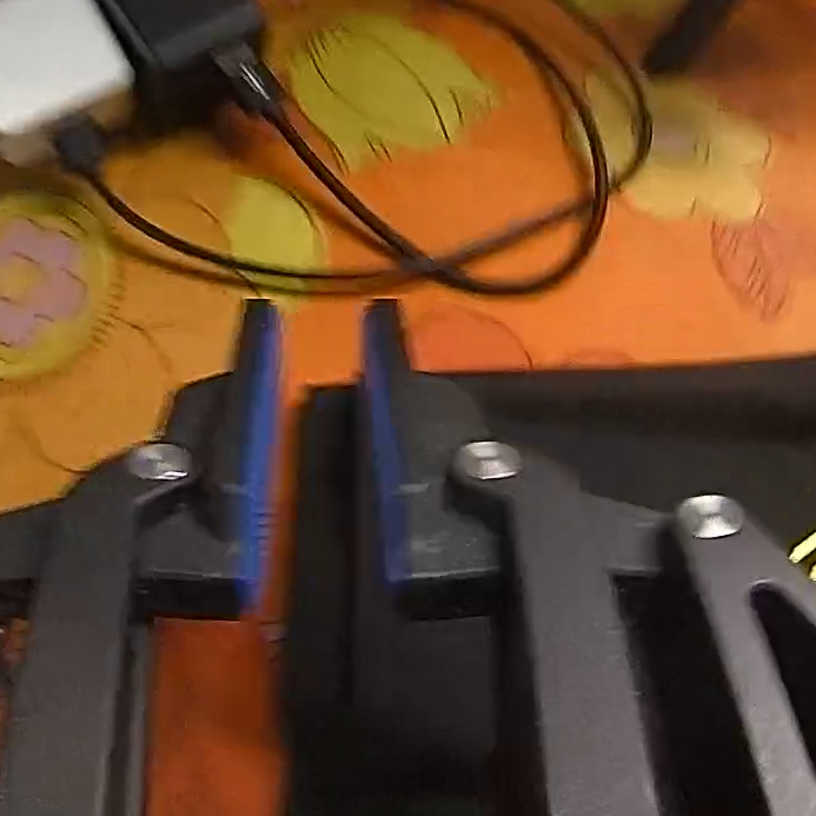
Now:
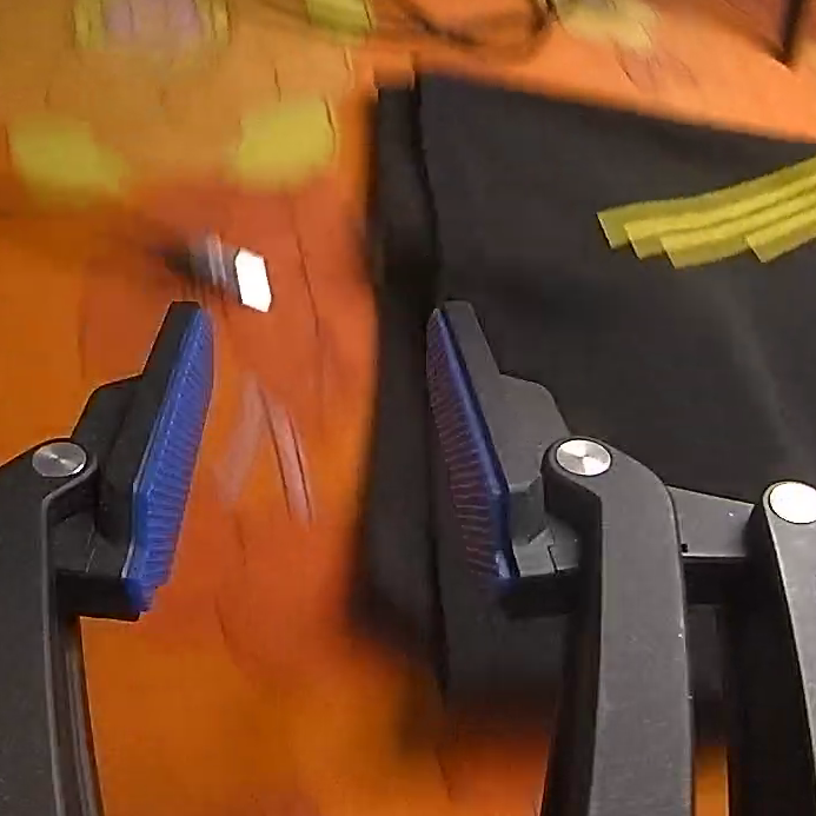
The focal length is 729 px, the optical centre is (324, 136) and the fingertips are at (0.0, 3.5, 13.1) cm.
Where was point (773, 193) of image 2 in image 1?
out of view
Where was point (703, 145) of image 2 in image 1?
out of view
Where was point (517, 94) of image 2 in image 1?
[535, 394]
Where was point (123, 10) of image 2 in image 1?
out of view
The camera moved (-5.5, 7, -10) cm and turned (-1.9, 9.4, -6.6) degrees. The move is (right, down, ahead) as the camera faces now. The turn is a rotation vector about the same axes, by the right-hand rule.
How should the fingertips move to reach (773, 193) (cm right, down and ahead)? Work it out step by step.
Same point in image 1: out of view, so can't triangulate
Depth ≈ 24.2 cm
Right of the camera ≈ 17.3 cm
Down from the camera ≈ 2.2 cm
From the fingertips = (right, down, depth) − fingertips = (17.3, 2.2, 24.2) − (0.0, 3.5, 13.1) = (17.3, -1.3, 11.1) cm
Between the fingers? no
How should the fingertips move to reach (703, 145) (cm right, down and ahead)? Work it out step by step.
Same point in image 1: out of view, so can't triangulate
Depth ≈ 25.1 cm
Right of the camera ≈ 14.5 cm
Down from the camera ≈ 0.3 cm
From the fingertips = (right, down, depth) − fingertips = (14.5, 0.3, 25.1) − (0.0, 3.5, 13.1) = (14.5, -3.2, 12.0) cm
Between the fingers? no
